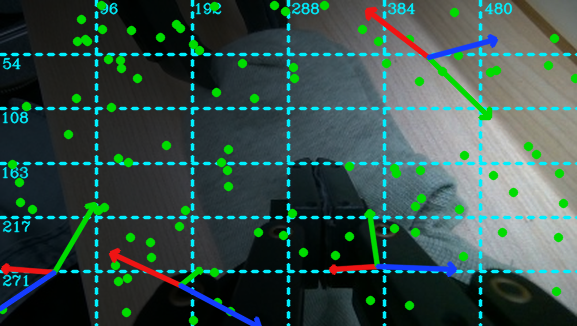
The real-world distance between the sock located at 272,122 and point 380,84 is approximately 0.06 meters.
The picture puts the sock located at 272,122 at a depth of 0.10 meters.
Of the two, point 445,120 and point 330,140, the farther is point 445,120.
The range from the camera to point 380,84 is 0.13 meters.
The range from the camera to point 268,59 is 0.11 meters.
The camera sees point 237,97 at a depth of 0.11 meters.
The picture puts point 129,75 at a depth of 0.14 meters.
